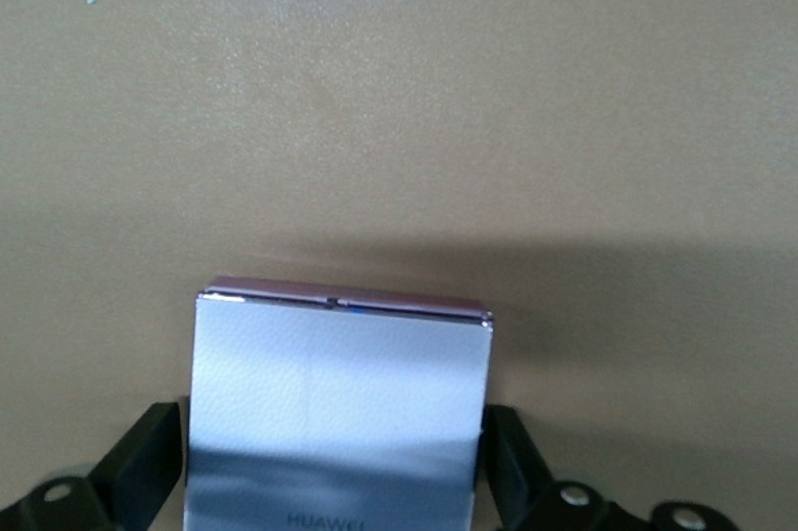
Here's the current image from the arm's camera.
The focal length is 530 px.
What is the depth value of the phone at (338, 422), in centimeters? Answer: 13.2 centimetres
